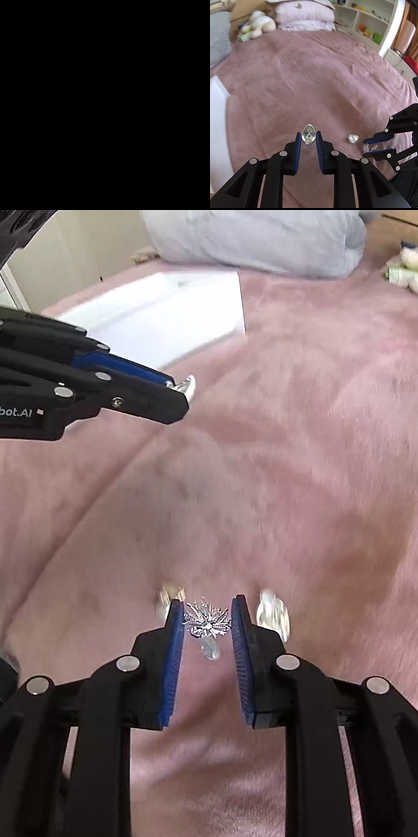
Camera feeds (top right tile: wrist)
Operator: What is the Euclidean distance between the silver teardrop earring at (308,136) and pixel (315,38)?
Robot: 68.8 centimeters
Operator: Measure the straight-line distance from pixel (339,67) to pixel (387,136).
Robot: 28.1 centimeters
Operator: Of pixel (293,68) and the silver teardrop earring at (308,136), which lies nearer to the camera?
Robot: The silver teardrop earring at (308,136)
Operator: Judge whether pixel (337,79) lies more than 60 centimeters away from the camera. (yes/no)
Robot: No
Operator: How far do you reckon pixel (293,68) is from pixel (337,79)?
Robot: 14.4 centimeters
